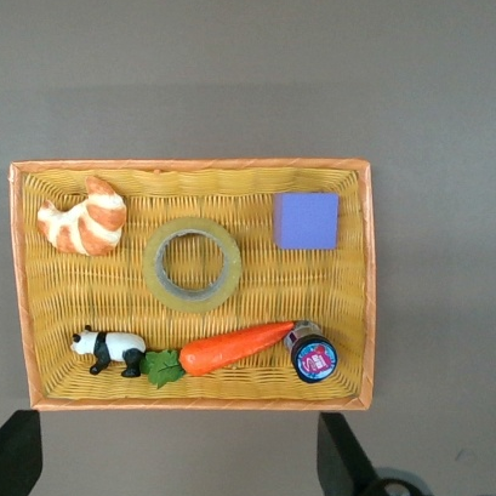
Q1. Horizontally in the photo, is the path from the orange-and-white striped croissant-like toy to the tape to the right or to the left?
A1. right

Q2. Moving the basket at x=68, y=292 toward the tape: is that a move to the left or to the right in this view?
A2. right

